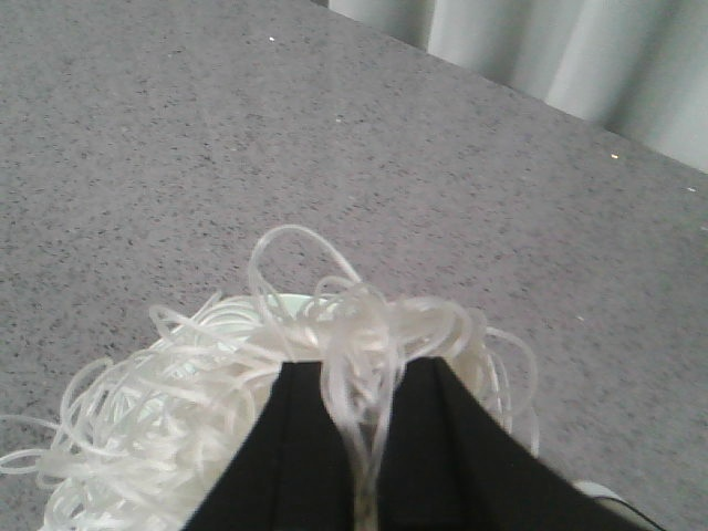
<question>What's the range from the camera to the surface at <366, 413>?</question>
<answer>10.5 cm</answer>
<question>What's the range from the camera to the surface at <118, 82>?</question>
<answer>50.0 cm</answer>
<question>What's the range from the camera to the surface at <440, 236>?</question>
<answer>40.3 cm</answer>
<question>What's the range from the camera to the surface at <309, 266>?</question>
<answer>38.1 cm</answer>
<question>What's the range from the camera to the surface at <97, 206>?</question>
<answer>40.7 cm</answer>
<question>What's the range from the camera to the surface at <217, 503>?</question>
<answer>7.5 cm</answer>
